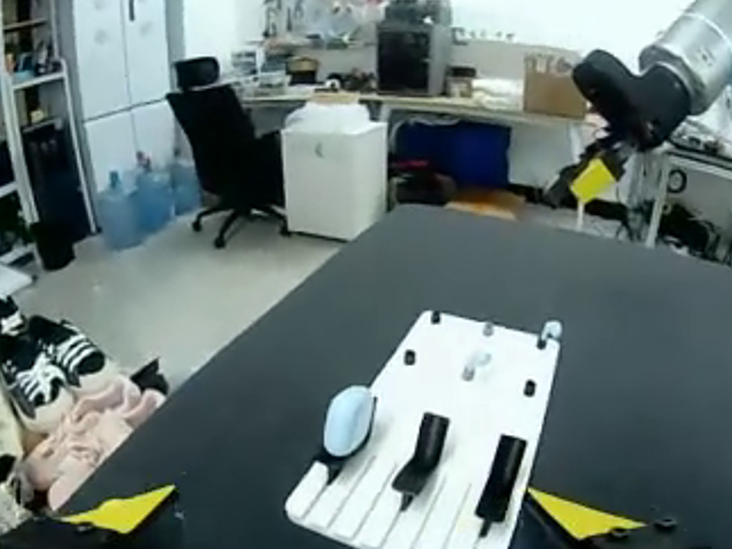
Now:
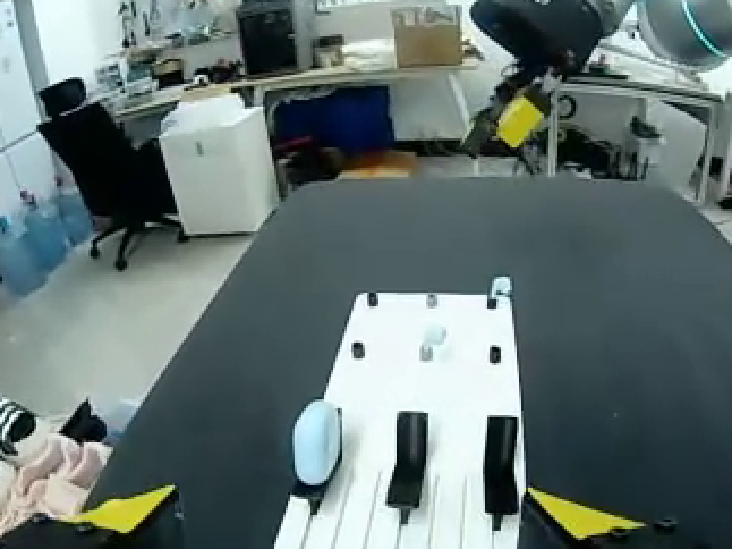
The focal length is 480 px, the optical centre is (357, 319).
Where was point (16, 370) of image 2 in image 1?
[94, 317]
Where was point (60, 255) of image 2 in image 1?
[162, 220]
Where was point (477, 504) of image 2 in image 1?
[472, 507]
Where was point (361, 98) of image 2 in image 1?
[483, 134]
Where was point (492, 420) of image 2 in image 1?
[504, 438]
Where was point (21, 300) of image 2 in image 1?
[115, 254]
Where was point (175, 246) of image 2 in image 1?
[276, 237]
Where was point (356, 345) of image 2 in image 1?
[409, 353]
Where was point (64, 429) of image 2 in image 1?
[132, 376]
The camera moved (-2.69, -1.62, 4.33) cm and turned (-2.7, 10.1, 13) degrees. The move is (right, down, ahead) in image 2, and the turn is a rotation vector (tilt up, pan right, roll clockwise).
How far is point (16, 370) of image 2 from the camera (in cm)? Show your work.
Match in image 1: (94, 317)
Lens distortion: too large to triangulate
Depth by eye: about 181.0 cm
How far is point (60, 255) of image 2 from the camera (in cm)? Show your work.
Match in image 1: (162, 220)
Lens distortion: too large to triangulate
Depth by eye: about 261.1 cm
